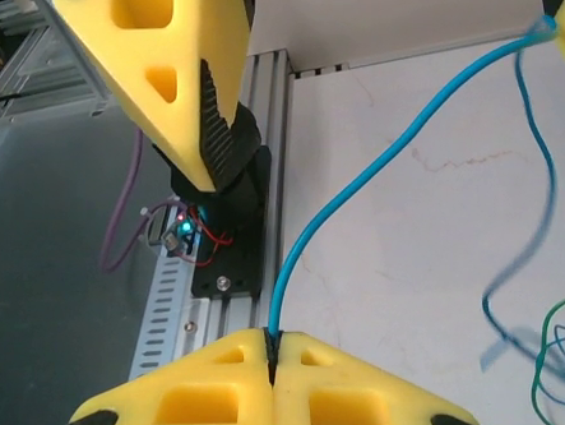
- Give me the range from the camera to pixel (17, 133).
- Looks like 31.2 in.
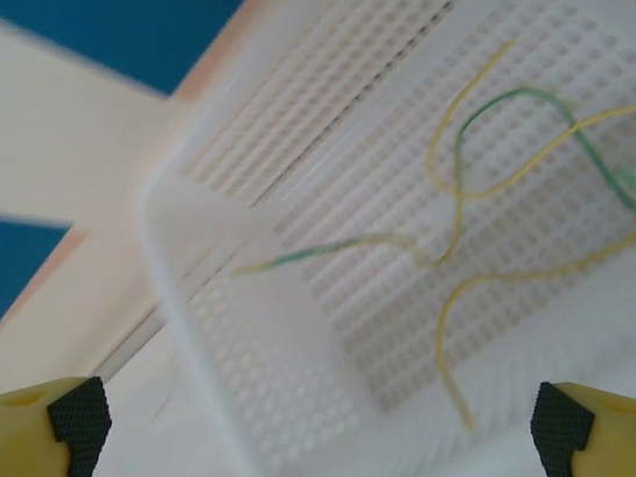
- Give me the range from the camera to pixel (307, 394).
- Looks like 12.0 in.
